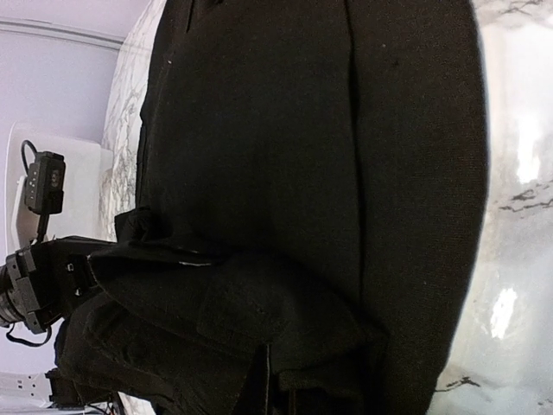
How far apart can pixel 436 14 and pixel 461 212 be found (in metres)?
0.055

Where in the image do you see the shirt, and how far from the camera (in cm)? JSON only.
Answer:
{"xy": [346, 130], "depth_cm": 8.4}

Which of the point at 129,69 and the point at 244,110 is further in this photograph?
the point at 129,69

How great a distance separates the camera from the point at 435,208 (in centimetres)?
6.5

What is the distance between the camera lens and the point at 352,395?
7.0cm

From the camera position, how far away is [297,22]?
0.099m

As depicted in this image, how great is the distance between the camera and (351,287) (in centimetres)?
8.3

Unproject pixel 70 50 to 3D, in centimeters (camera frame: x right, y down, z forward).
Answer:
(-49.1, -38.2, 55.2)

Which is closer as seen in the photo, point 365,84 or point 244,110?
point 365,84

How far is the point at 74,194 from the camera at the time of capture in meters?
0.386

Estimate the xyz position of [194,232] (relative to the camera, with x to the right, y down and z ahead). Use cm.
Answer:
(-3.6, 1.3, 14.2)

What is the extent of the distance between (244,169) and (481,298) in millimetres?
92

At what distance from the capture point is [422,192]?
0.221 feet

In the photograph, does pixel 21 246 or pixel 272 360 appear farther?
pixel 21 246

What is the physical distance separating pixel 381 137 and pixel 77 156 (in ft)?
1.449

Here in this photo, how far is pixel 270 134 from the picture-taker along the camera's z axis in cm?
10.6

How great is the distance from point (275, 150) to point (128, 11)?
59.6 centimetres

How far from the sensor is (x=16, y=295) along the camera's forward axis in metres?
0.166
